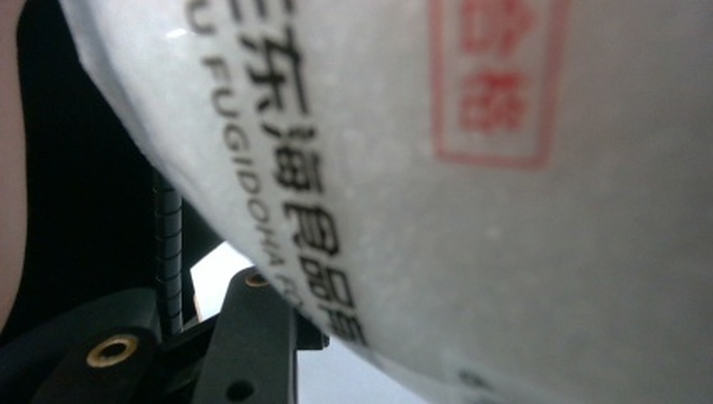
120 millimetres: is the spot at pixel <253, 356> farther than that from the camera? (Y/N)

N

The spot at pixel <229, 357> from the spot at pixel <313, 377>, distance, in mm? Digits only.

172

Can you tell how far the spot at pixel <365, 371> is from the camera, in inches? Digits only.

8.3

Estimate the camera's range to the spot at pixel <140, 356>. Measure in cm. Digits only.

7.0

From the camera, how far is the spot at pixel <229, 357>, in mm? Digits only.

69

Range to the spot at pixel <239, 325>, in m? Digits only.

0.077

